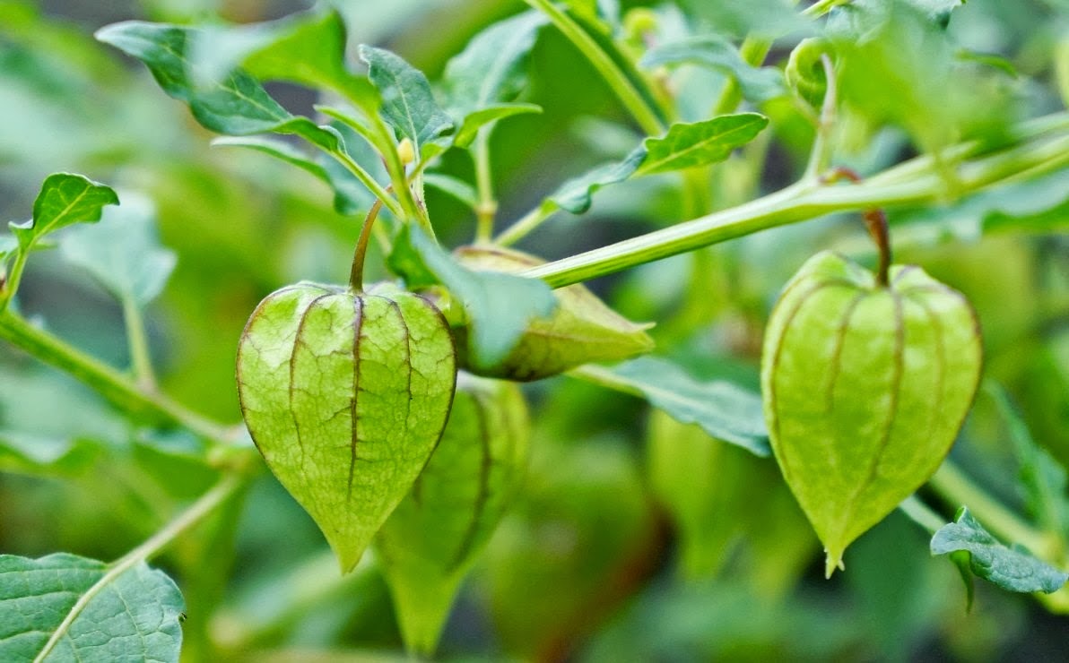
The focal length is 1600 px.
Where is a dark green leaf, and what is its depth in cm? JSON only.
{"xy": [212, 99], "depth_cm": 17.6}
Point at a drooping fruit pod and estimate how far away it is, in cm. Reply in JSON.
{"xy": [864, 390], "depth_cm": 18.2}
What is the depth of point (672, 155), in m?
0.187
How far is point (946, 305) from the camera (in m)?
0.183
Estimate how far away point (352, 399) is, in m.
0.171
